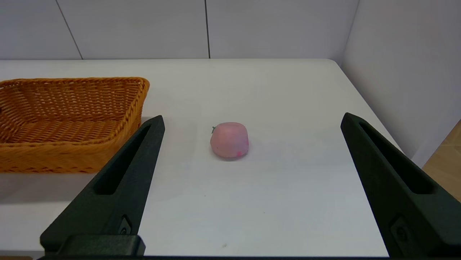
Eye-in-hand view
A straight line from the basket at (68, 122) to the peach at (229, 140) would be 34.8 centimetres long.
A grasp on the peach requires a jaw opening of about 6.5 centimetres.
